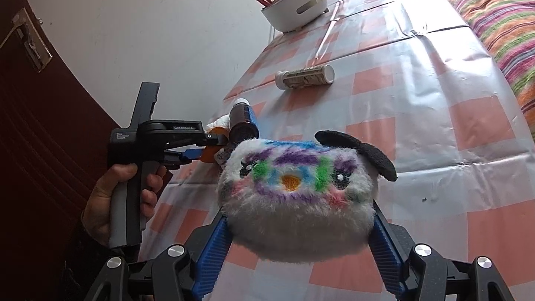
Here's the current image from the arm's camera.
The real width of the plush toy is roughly 2.9 inches.
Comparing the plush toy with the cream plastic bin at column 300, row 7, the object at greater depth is the cream plastic bin.
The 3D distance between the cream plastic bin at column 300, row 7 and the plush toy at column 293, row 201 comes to 26.5 inches.
